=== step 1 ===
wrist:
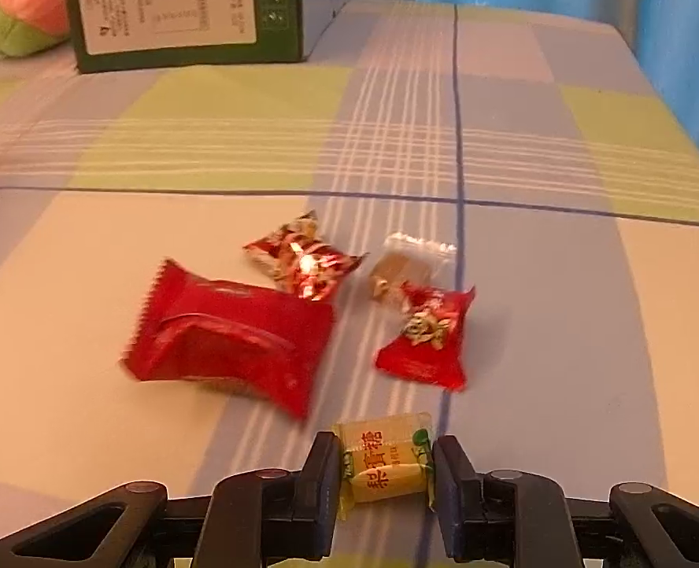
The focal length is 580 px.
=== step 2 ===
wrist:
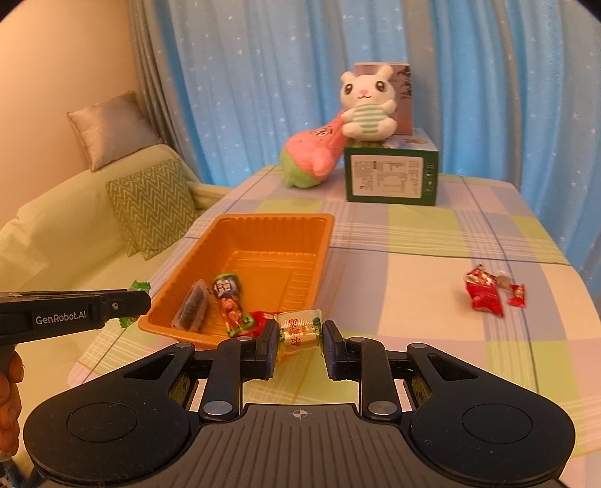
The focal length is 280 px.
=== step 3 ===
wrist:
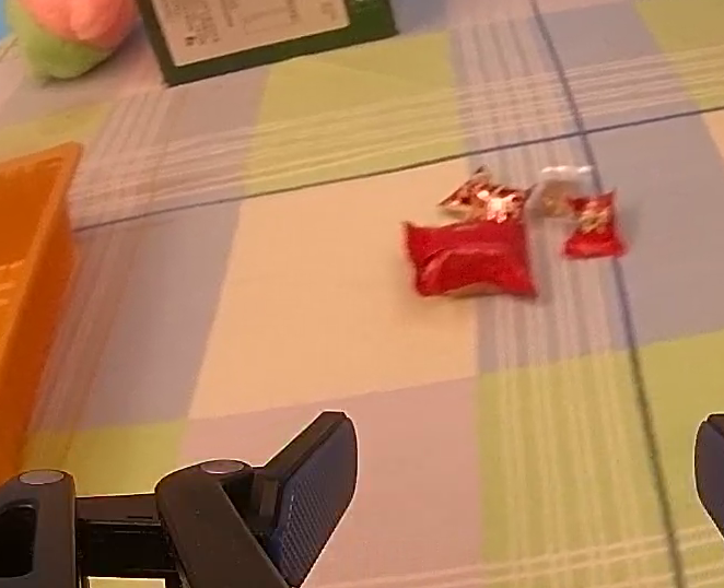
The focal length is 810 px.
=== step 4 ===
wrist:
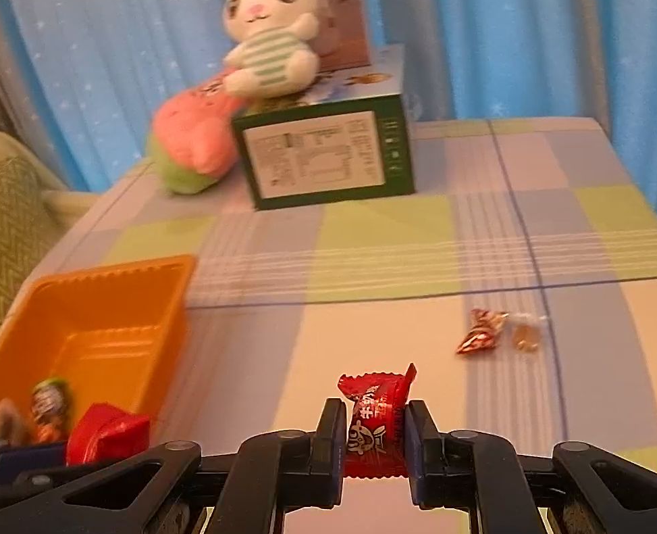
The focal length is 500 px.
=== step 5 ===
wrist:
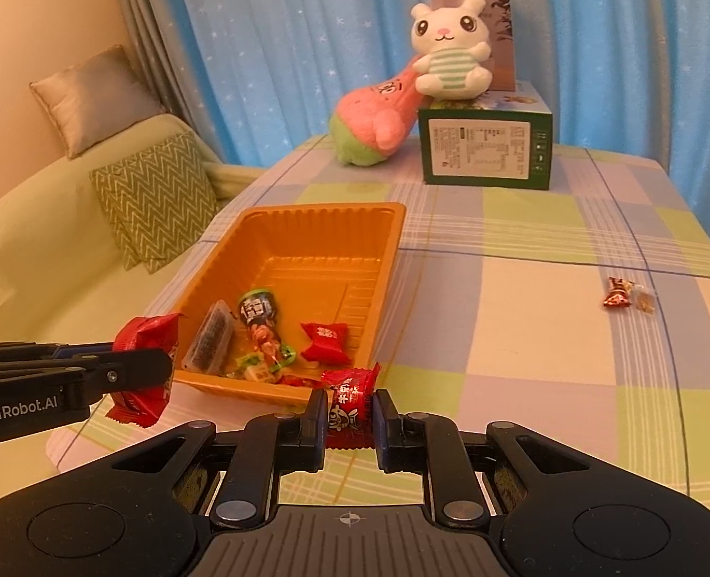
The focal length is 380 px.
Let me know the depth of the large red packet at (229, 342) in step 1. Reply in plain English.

It's roughly 180 mm from the lens.

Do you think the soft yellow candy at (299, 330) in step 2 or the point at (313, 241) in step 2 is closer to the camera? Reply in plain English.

The soft yellow candy at (299, 330) in step 2 is the nearer one.

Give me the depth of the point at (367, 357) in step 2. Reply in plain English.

Depth: 84 mm.

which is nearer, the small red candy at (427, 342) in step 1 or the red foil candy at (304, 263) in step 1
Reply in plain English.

The small red candy is nearer.

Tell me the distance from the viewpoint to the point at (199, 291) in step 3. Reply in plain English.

About 472 mm.

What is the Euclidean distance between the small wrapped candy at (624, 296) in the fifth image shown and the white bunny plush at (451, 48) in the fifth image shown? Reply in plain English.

My estimate is 413 mm.

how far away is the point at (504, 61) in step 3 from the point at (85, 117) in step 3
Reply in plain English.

Around 361 mm.

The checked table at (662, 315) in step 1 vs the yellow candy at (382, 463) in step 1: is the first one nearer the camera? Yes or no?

no

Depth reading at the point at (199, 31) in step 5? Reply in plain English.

It's roughly 1084 mm from the lens.

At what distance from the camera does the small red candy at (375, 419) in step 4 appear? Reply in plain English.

Looks like 134 mm.

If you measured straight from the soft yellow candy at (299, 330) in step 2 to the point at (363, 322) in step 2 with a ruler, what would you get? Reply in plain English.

About 237 mm, straight-line.

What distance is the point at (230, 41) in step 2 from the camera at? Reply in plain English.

Approximately 888 mm.

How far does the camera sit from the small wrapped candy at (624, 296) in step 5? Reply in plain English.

The camera is 342 mm from the small wrapped candy at (624, 296) in step 5.

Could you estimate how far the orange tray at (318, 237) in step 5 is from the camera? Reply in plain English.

It's about 482 mm away.

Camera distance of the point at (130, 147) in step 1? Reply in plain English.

About 333 mm from the camera.

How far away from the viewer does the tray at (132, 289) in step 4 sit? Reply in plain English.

That's 482 mm.

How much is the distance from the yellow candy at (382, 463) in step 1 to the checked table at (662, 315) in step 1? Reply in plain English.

Straight line: 145 mm.

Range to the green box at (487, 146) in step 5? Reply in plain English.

About 529 mm from the camera.

